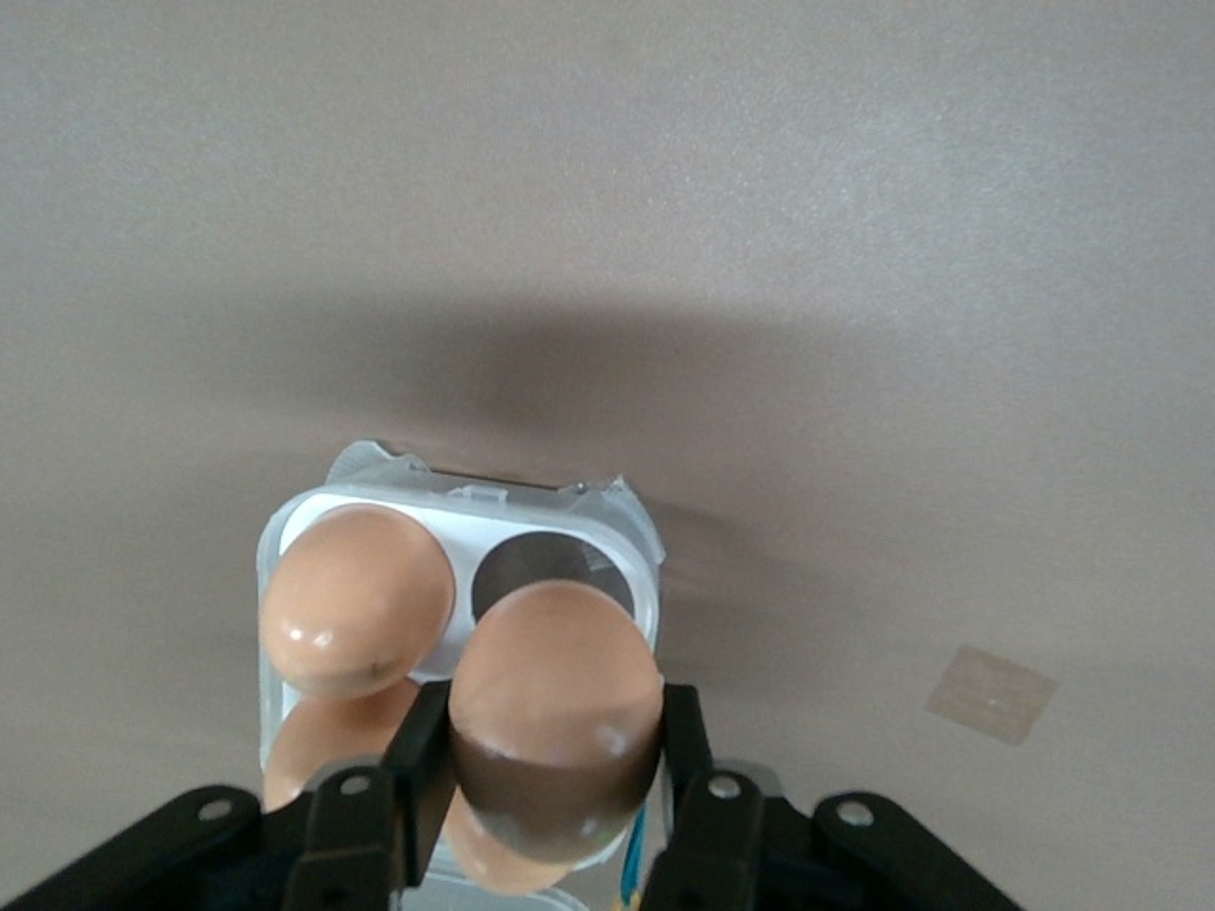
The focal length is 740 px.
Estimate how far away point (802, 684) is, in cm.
21.3
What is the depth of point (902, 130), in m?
0.18
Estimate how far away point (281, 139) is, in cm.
19.5
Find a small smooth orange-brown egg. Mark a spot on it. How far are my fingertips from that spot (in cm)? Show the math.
Where the fingertips would meet: at (564, 725), depth ≈ 16.4 cm
Small smooth orange-brown egg: at (361, 593), depth ≈ 16.7 cm
Ahead = object depth - fingertip depth = 16.7 - 16.4 = 0.3 cm
Right of the fingertips ≈ -4.6 cm
Down from the fingertips ≈ -2.9 cm
Straight-line distance = sqrt(ahead^2 + right^2 + down^2) = sqrt(0.3^2 + (-4.6)^2 + (-2.9)^2) = 5.4 cm
